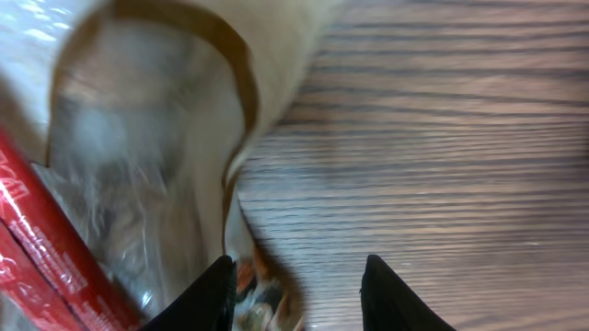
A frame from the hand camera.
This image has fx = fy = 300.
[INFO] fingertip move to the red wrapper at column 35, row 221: left by 2.8 inches, then up by 0.9 inches, then back by 0.1 inches
